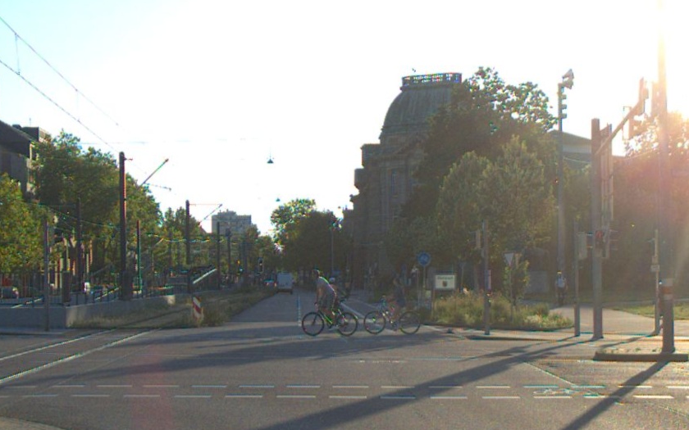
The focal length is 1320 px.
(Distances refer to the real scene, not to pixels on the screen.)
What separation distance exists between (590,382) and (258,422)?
24.9 ft

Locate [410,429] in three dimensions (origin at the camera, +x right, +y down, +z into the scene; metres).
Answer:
(0.69, 2.15, 13.83)

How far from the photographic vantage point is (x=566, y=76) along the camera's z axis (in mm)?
74070

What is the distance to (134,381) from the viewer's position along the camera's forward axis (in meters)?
20.8

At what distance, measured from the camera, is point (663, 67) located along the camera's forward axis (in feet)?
89.5

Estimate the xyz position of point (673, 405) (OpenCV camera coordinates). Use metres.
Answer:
(4.13, 2.28, 16.53)

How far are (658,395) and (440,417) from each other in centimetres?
422

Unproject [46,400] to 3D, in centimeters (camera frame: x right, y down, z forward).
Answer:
(-396, 234, 1747)

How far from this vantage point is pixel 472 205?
69.3m

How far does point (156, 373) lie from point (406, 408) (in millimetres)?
7150

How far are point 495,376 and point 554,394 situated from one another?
3323 millimetres

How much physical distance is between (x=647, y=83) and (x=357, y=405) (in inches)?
748

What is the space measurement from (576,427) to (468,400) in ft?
10.7

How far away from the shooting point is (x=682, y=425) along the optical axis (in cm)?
1435

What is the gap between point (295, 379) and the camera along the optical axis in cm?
2089

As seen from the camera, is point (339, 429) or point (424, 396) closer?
point (339, 429)

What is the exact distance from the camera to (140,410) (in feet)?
52.0

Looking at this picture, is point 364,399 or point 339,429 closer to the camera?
point 339,429

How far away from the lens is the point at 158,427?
14.1 meters

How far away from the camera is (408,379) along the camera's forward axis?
2119 cm
